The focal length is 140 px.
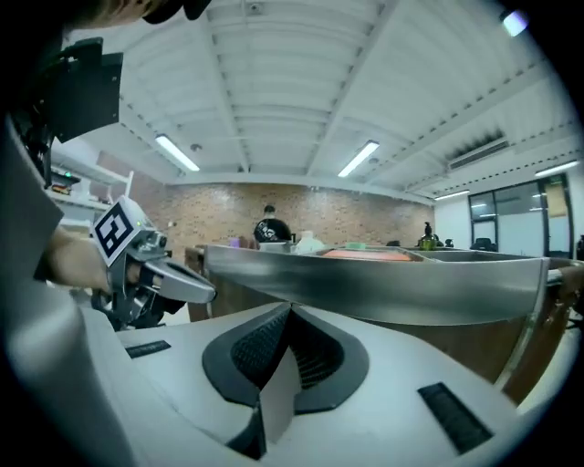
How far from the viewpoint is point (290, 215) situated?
4.08m

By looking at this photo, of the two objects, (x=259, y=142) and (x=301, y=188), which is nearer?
(x=259, y=142)

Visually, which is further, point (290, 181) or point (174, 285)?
point (290, 181)

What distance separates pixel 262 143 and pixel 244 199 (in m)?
1.72

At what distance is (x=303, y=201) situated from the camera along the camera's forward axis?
4154 millimetres

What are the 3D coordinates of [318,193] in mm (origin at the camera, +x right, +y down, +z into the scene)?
(965, -1198, 4206)

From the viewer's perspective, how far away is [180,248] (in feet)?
11.68

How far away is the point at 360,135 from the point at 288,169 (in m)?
2.27

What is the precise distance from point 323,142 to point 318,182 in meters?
1.70

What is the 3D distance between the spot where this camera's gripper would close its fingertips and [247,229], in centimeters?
403.5

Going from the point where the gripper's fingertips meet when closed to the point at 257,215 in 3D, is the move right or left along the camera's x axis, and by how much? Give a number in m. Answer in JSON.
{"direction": "left", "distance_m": 0.900}

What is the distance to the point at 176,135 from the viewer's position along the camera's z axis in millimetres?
2181

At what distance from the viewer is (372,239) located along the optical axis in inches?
165.71

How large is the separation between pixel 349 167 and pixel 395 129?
1.29m

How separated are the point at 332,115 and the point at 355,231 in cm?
333.2

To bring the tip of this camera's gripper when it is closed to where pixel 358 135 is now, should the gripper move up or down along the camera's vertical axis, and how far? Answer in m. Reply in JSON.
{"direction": "up", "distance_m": 2.105}

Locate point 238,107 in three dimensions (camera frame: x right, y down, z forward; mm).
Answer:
(-852, -2144, 1814)

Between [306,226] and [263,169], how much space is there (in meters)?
2.22

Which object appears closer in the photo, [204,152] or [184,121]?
[184,121]

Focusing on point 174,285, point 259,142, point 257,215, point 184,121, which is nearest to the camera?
point 174,285

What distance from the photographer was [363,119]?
1.96m

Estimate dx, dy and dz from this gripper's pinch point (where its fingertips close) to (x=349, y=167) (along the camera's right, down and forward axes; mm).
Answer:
(1398, -1530, 2736)

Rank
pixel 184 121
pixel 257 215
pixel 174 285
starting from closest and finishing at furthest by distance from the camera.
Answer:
pixel 174 285, pixel 184 121, pixel 257 215

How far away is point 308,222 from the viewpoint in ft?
13.48

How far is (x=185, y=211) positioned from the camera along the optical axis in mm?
3732

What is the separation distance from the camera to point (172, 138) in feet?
7.30

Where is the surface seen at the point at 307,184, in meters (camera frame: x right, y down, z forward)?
(0.587, -1.474, 4.163)
